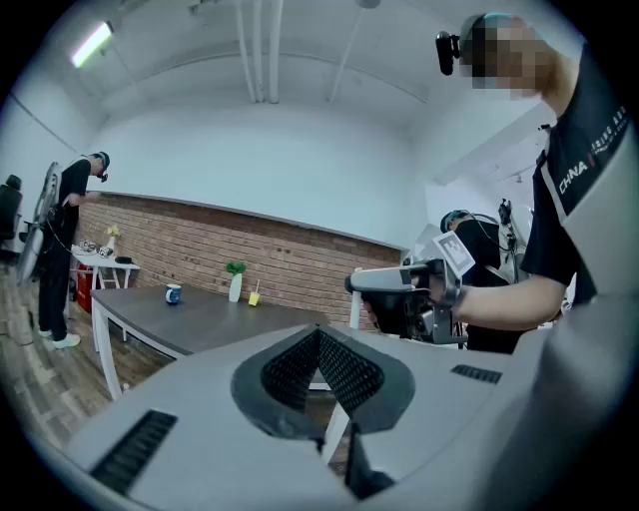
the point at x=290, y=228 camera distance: 1.3 meters
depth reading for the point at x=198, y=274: 1.1 meters
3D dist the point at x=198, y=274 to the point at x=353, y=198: 1.5 meters
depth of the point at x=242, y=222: 1.2 meters
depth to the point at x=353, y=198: 1.3 meters
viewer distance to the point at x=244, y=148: 1.1 meters
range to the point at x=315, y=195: 1.2 meters
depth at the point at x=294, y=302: 1.2 meters
